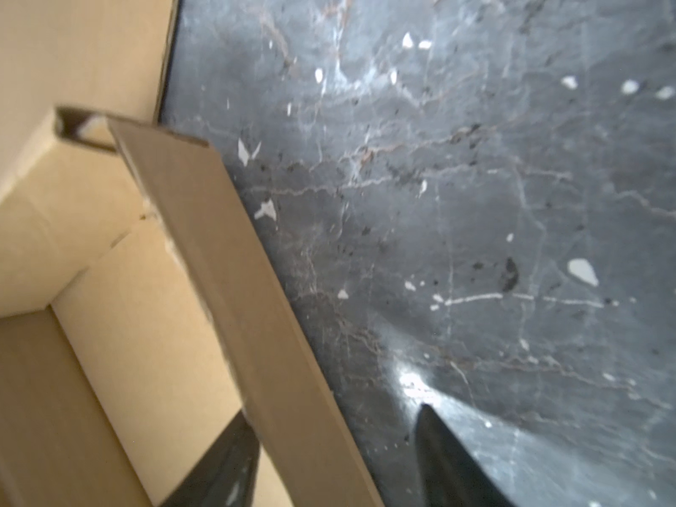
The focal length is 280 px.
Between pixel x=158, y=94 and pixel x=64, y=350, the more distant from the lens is pixel x=64, y=350.
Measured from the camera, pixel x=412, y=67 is 91 mm away.
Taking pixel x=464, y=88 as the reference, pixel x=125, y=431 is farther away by 85 mm.
